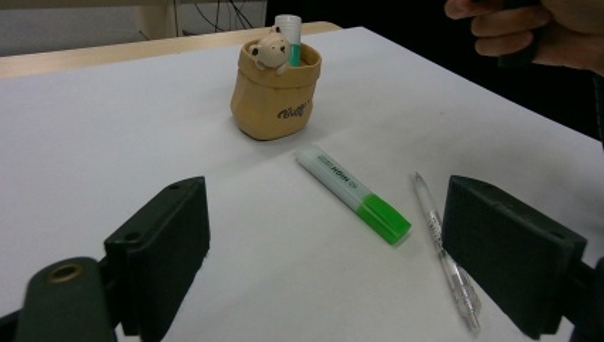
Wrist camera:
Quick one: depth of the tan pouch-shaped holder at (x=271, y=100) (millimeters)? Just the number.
282
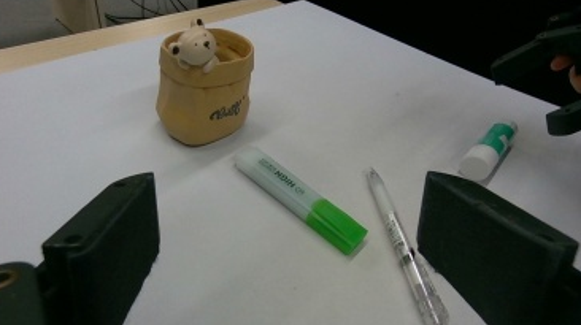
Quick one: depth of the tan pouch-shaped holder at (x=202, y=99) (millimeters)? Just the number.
275
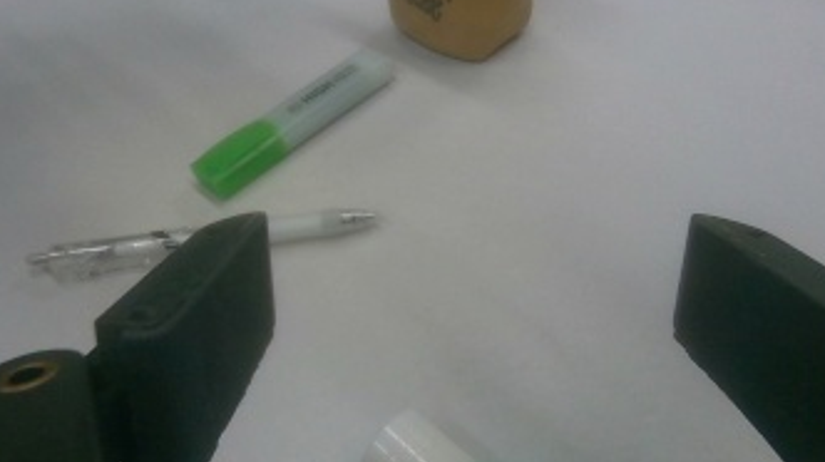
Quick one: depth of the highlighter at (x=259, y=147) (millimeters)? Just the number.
256
